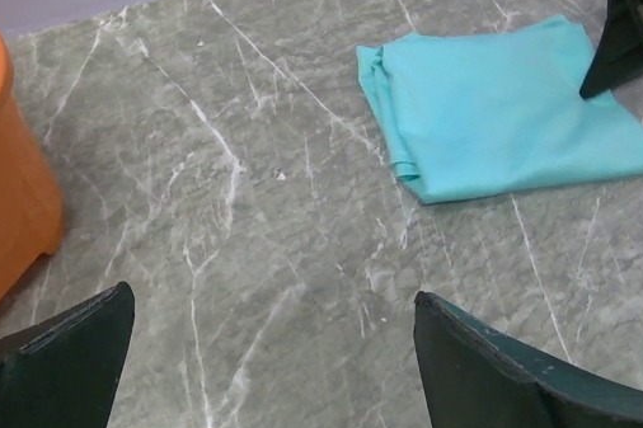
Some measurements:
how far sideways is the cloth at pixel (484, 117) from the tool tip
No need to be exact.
Estimate: 185mm right.

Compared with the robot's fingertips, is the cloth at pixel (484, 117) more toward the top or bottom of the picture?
The cloth at pixel (484, 117) is nearer the top of the picture than the robot's fingertips.

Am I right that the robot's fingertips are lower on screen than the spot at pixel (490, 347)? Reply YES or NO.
NO.

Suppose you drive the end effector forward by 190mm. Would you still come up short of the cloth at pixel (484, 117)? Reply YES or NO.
YES

